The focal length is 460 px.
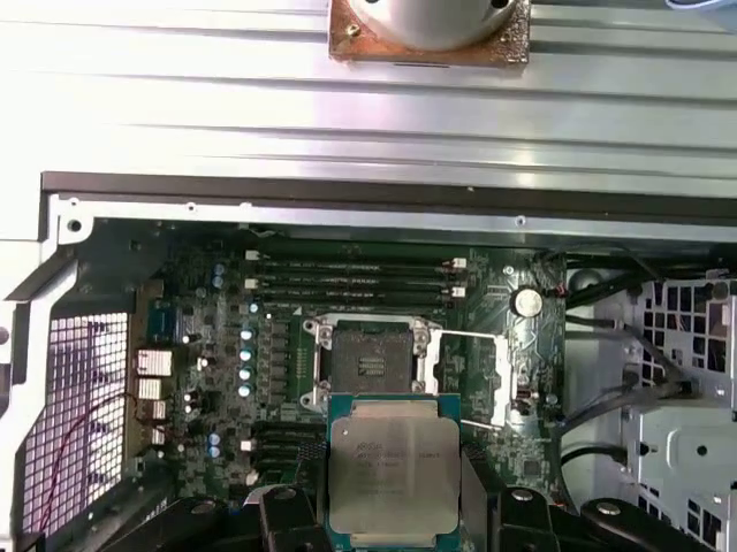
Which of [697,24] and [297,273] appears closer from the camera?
[297,273]

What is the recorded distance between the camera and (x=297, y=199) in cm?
19.1

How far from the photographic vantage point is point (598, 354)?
352 millimetres

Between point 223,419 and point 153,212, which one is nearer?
point 153,212

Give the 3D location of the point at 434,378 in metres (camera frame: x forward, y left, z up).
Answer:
(0.326, -0.049, -0.070)

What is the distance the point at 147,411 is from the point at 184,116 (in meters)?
0.23

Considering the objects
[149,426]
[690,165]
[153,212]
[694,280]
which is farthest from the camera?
[690,165]

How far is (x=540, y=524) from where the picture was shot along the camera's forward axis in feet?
0.32

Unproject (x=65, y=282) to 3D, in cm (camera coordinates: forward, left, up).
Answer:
(20.4, 13.6, -0.1)

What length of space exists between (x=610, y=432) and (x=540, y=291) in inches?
4.98

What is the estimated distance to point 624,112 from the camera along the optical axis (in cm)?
36.7

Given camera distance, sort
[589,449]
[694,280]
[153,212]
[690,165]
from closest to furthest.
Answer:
[153,212] < [694,280] < [589,449] < [690,165]

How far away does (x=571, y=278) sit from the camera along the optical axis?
14.05 inches

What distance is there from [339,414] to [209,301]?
219 millimetres

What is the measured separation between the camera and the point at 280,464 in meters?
0.33

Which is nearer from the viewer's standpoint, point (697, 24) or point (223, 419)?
point (223, 419)

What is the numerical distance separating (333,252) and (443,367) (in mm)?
118

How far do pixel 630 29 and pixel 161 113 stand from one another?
385mm

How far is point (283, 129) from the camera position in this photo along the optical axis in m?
0.36

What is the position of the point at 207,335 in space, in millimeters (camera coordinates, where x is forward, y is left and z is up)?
(338, 117, -40)

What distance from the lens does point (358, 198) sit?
0.622 ft

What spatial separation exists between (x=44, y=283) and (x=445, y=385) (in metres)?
0.25

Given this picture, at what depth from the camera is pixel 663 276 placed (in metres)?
0.33
